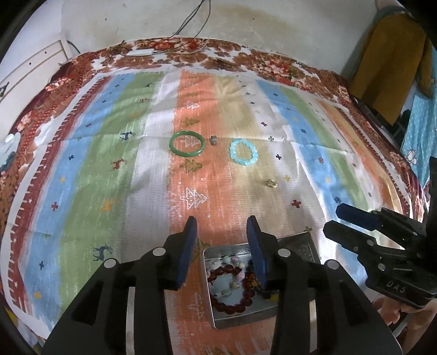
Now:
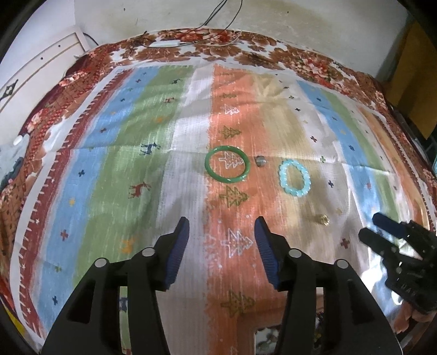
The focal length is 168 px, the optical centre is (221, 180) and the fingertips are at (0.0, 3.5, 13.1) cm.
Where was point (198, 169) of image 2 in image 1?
[164, 148]
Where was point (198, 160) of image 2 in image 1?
[164, 142]
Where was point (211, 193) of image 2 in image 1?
[173, 164]
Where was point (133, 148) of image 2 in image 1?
[114, 135]
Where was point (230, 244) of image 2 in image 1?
[188, 199]
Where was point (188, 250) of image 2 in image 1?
[154, 203]
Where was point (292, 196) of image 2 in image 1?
[240, 165]
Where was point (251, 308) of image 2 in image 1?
[208, 251]
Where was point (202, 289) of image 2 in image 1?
[165, 234]
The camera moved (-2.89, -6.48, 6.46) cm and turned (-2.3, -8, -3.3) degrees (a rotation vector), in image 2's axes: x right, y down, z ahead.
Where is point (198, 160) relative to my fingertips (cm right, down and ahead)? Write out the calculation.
In image 1: (164, 142)
Lens distortion: too large to triangulate
Estimated depth ≈ 27.0 cm
Right of the camera = (x - centre x) * depth / focal length = (198 - 221) * 27.0 / 168 = -3.7 cm
Down from the camera = (y - centre y) * depth / focal length = (160 - 180) * 27.0 / 168 = -3.2 cm
From the fingertips = (right, down, depth) - fingertips = (-3.7, -3.2, 27.0) - (0.0, 3.5, 13.1) = (-3.7, -6.7, 13.9) cm
Between the fingers? no
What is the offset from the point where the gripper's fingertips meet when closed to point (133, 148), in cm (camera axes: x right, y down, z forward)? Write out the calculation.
In image 1: (114, 135)
Lens distortion: too large to triangulate
Estimated depth ≈ 26.6 cm
Right of the camera ≈ -15.6 cm
Down from the camera ≈ -5.7 cm
From the fingertips = (right, down, depth) - fingertips = (-15.6, -5.7, 26.6) - (0.0, 3.5, 13.1) = (-15.6, -9.2, 13.5) cm
Between the fingers? no
